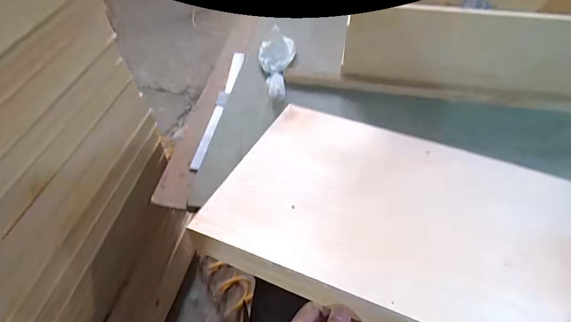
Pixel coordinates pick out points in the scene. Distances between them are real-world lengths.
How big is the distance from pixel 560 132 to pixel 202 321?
0.755 m

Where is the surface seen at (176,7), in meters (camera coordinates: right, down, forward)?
(-0.464, -0.652, 1.547)

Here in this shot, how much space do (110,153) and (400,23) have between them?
0.480m

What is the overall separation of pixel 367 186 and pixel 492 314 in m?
0.172

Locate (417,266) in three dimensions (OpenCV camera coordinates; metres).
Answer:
(0.134, 0.106, 0.366)

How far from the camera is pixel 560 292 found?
0.322m

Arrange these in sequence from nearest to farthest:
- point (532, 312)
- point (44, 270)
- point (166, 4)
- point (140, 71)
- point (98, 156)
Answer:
point (532, 312)
point (44, 270)
point (98, 156)
point (140, 71)
point (166, 4)

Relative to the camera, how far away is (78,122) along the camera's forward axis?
0.428 m

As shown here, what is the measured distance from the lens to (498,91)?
536 mm

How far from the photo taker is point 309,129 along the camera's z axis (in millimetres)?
469

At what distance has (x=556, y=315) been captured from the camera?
0.307 meters

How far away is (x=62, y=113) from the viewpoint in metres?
0.404

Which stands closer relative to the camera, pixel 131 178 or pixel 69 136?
pixel 69 136

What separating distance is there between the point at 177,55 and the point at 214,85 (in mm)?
912

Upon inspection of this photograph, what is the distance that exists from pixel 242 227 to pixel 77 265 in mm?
263

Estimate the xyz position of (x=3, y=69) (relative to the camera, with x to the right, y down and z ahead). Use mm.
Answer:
(-259, -84, 333)

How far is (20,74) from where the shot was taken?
34.8cm

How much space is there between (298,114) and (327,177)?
110mm

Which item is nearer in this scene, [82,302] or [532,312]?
[532,312]

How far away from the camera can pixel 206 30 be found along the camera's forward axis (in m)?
1.495

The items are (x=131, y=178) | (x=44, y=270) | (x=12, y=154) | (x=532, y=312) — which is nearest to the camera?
(x=532, y=312)

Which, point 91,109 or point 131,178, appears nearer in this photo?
point 91,109

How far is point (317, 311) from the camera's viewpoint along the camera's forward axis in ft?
1.048
